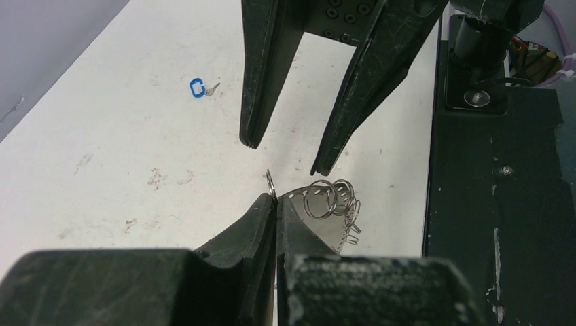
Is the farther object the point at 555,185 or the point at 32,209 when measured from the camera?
the point at 32,209

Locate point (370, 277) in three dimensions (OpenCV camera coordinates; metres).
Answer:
(0.009, 0.012, 0.031)

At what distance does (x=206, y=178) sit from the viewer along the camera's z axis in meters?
0.397

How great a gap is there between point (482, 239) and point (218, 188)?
30.5 centimetres

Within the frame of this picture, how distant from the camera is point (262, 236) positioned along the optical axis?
9.3 cm

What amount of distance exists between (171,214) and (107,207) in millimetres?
101

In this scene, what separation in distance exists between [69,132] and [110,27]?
312 millimetres

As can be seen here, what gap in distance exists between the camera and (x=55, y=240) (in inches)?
15.30

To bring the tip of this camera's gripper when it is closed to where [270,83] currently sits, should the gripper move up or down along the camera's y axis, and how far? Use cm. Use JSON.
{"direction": "up", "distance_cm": 5.4}

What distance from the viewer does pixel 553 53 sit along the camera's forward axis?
0.402 metres

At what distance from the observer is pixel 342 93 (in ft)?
0.402

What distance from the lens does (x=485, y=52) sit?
1.226 ft

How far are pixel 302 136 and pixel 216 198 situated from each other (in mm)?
142

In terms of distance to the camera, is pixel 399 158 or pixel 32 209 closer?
pixel 399 158

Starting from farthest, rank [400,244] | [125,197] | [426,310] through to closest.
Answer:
[125,197], [400,244], [426,310]

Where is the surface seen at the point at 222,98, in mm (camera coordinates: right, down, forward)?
(-103, -111, 474)

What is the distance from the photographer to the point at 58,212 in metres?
0.413

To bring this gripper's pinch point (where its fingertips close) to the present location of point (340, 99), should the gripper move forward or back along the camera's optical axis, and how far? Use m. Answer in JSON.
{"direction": "back", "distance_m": 0.026}

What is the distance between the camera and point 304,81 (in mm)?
459

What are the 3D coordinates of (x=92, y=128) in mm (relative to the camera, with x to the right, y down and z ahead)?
(-330, -66, 496)

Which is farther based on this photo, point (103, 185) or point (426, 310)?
point (103, 185)

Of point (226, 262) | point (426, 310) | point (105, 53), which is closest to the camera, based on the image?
point (426, 310)

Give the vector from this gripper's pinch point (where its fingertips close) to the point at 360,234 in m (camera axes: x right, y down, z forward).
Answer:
(0.086, 0.057, 0.171)

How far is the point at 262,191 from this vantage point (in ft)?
1.216

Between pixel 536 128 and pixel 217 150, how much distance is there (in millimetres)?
404

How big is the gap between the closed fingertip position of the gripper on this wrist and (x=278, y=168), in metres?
0.235

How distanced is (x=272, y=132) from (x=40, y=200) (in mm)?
359
